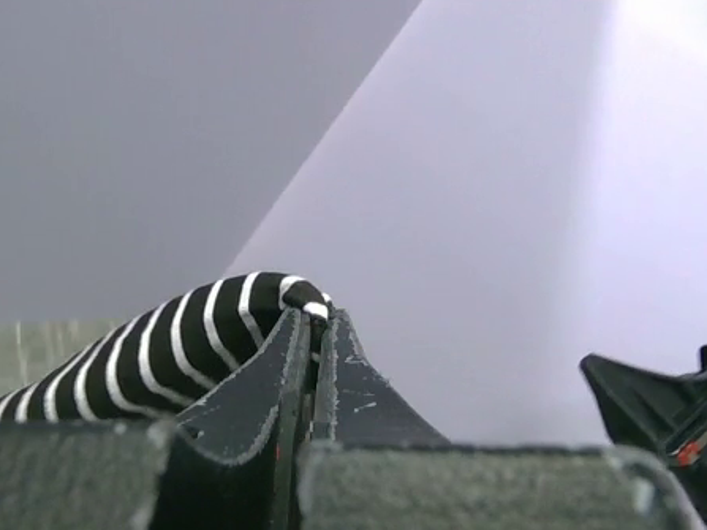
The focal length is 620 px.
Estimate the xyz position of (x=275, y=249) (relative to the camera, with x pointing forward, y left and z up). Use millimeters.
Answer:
(1123, 140, 29)

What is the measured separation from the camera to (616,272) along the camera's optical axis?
832 millimetres

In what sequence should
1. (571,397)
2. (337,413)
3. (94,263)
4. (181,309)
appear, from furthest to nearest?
(94,263) → (571,397) → (181,309) → (337,413)

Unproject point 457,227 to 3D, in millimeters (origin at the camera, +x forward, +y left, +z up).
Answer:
(942, -158, 58)

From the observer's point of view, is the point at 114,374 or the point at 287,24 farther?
the point at 287,24

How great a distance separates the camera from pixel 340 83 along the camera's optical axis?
3.309 feet

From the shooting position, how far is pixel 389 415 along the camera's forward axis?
0.083m

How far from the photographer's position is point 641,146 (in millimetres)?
828

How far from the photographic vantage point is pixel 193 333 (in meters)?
0.171

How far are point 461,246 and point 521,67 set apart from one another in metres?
0.279

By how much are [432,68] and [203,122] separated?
370 millimetres

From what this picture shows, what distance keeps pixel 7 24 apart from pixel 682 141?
813 millimetres

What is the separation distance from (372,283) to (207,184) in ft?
1.013

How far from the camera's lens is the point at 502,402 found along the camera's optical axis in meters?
0.894

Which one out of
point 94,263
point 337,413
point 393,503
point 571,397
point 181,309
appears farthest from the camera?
point 94,263

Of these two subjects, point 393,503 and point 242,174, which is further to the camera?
point 242,174

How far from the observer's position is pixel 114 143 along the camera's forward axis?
2.644 feet

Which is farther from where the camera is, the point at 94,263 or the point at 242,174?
the point at 242,174

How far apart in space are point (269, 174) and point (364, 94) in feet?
0.694

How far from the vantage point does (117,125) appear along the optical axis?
79.1cm

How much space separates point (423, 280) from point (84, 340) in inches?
21.41

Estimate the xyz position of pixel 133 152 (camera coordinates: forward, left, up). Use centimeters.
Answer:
(83.8, 30.1, 15.4)

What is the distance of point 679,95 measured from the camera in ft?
2.666
